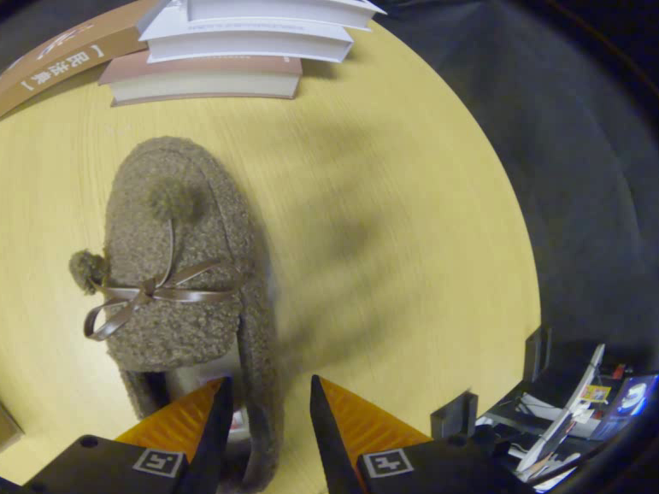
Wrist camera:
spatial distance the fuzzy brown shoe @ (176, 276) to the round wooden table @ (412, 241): 7.3 in
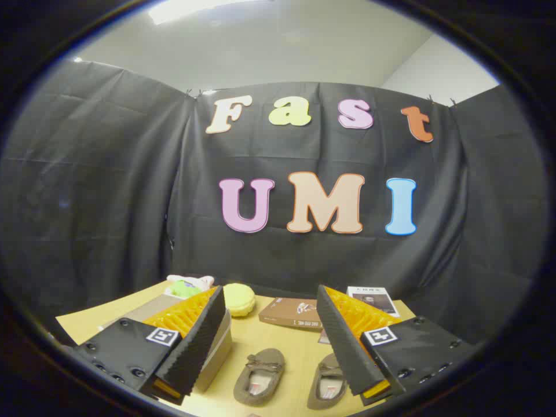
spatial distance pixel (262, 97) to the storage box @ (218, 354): 53.3 in
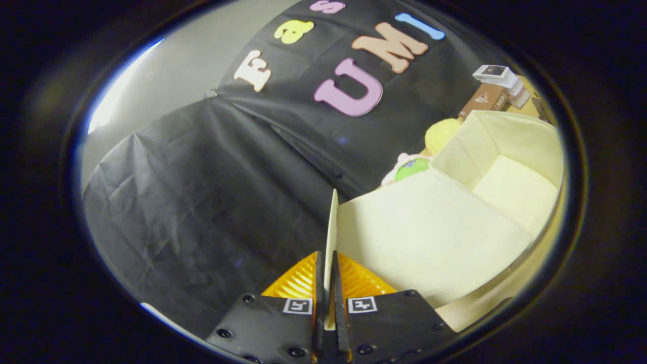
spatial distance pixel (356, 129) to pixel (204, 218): 34.5 in
